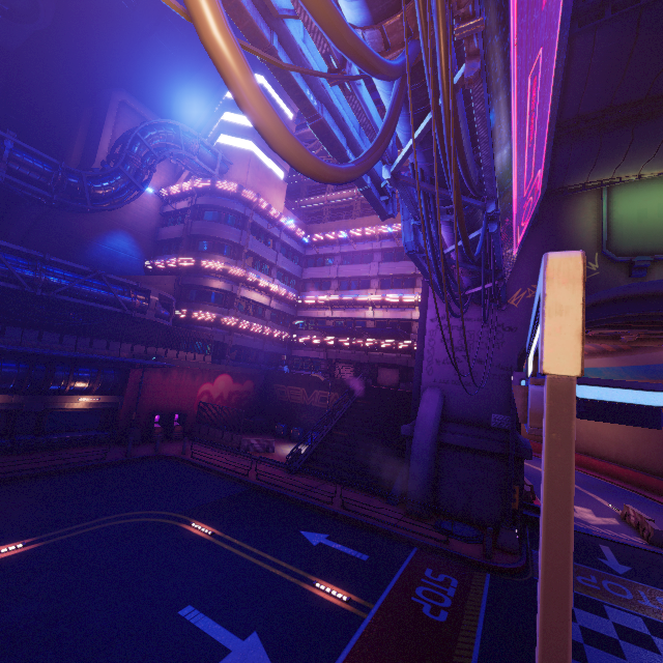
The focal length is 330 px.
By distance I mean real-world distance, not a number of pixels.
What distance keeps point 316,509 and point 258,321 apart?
21.7 metres

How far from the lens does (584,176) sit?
46.0 feet

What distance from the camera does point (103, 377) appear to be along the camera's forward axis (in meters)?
21.6

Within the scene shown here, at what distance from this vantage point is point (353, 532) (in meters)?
13.7

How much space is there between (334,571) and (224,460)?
12.5 metres

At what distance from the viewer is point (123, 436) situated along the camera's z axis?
22172mm

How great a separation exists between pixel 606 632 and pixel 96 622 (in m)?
13.6

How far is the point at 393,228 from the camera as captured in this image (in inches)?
1379

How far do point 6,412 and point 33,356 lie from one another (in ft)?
10.8

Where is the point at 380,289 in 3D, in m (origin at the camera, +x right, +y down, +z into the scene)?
(5.28, -4.50, 35.59)

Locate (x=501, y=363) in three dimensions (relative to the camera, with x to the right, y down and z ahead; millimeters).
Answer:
(8619, 1598, 16766)

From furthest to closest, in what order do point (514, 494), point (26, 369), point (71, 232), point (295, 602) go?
point (71, 232) > point (26, 369) > point (514, 494) > point (295, 602)

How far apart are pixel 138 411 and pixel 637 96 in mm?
29485

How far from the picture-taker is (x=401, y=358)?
32.6m

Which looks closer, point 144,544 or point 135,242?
point 144,544

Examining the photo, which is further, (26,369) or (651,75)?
(26,369)

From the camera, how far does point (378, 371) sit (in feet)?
112

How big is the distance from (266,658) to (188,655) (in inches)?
66.1

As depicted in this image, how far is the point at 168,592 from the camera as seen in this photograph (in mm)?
8953

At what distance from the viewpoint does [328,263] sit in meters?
39.7

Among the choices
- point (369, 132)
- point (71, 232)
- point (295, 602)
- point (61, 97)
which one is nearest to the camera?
point (369, 132)

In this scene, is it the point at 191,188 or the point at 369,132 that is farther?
the point at 191,188

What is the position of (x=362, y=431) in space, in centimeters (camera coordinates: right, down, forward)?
(217, 709, 2352)
